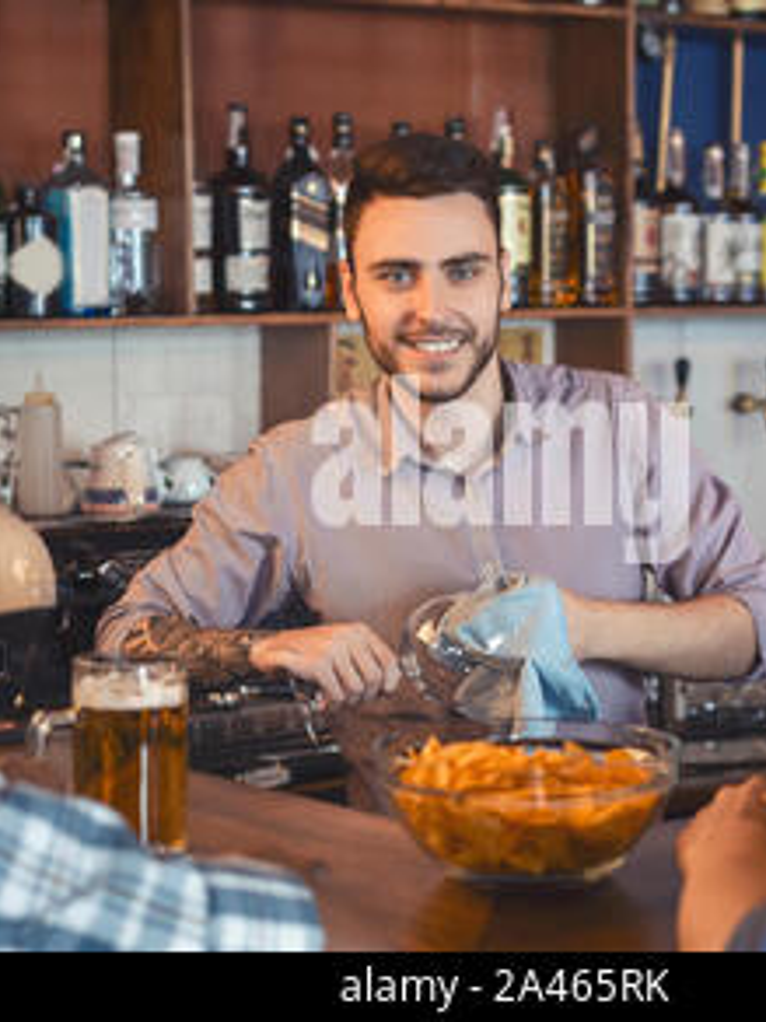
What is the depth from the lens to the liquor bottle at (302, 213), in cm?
333.4
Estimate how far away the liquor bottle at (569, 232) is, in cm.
367.2
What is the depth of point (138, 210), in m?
3.211
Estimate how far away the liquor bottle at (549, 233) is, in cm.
363.3
